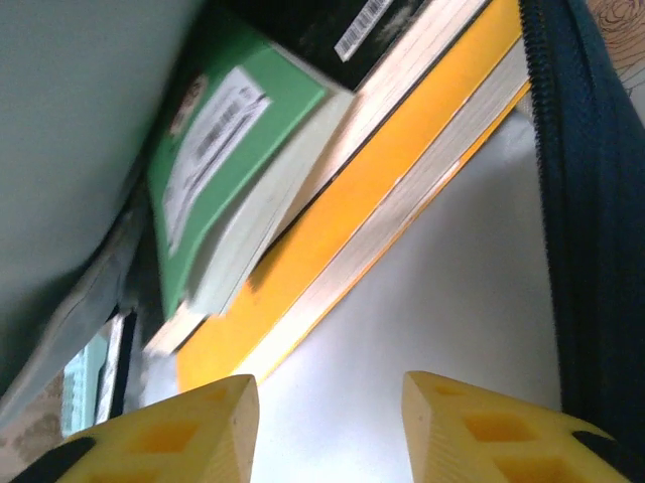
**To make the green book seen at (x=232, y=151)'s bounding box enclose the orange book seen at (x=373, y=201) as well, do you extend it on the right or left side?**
right

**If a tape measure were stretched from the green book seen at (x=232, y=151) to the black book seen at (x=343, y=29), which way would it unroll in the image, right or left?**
right

